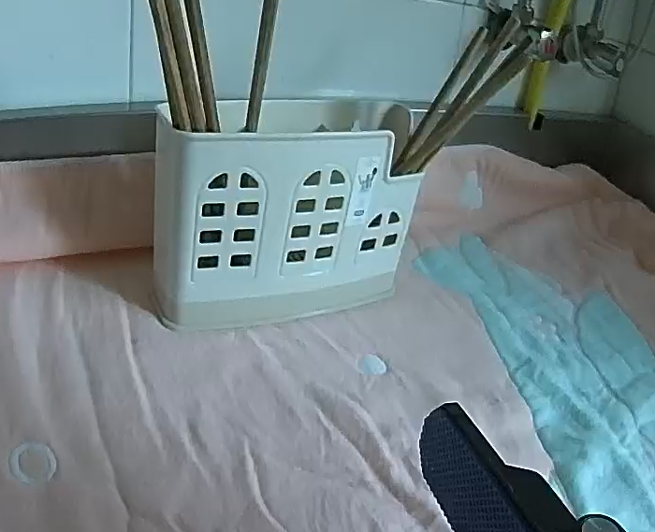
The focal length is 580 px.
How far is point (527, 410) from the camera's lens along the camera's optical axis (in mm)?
377

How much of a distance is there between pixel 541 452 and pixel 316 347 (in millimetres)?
172

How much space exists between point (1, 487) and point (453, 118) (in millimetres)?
359

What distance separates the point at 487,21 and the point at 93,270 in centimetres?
46.8

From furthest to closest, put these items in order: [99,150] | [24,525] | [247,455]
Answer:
1. [99,150]
2. [247,455]
3. [24,525]

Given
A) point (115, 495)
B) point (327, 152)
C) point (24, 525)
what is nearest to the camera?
point (24, 525)

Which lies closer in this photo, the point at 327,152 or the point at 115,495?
the point at 115,495

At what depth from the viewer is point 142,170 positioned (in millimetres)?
427

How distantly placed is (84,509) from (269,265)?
0.201m

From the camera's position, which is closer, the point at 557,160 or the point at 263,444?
the point at 263,444

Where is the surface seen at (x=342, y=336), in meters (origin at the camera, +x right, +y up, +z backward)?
(0.012, -0.050, -0.416)

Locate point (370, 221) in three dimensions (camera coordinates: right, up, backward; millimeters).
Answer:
(31, 32, -415)

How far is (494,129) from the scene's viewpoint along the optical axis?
61.1cm

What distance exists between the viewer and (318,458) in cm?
31.4

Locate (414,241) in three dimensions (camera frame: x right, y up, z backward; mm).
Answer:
(86, 23, -562)

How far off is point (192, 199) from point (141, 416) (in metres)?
0.133

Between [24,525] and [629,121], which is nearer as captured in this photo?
[24,525]

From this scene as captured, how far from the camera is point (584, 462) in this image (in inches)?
13.36

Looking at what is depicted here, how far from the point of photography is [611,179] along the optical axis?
2.434 ft

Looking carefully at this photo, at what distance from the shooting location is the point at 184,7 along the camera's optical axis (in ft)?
0.836

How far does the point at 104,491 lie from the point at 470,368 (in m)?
0.263

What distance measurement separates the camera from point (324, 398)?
0.357m

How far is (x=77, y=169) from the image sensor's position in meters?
0.403
